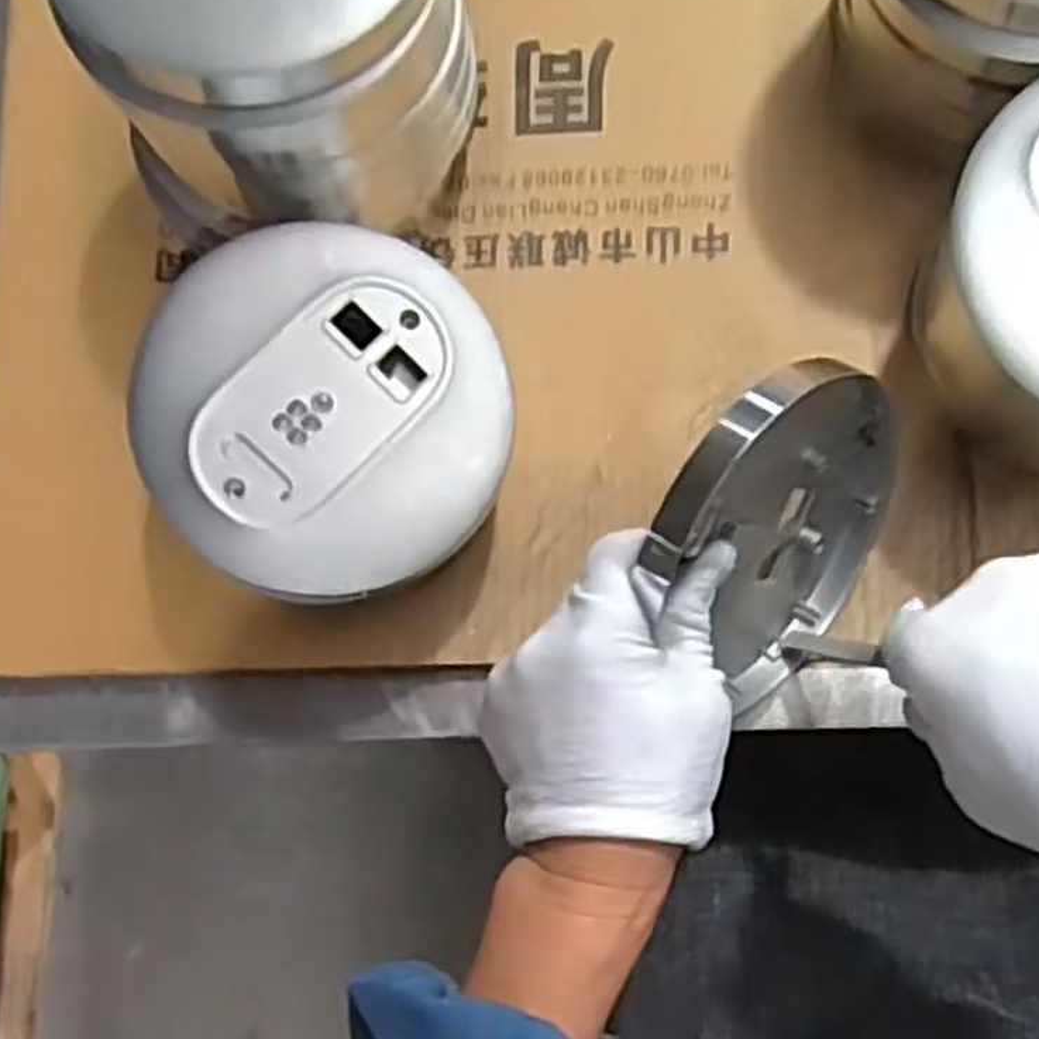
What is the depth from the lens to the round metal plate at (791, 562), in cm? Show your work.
Edge pixels: (764, 378), (764, 703)
Real size across the line of sight: about 11.8 cm
Size in the image = 703 - 378 = 325 px
Focal length: about 1110 px
Distance from the camera = focal length * real size / size in the image = 1110 * 11.8 / 325 = 40.3 cm
